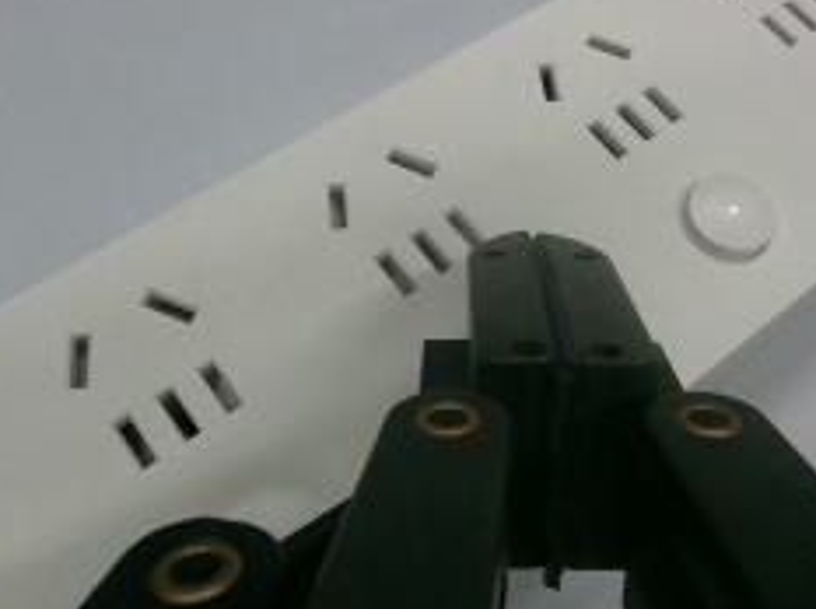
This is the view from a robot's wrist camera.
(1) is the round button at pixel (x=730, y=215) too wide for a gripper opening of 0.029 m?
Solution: No
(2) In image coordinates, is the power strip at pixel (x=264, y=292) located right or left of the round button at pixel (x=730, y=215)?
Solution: Left
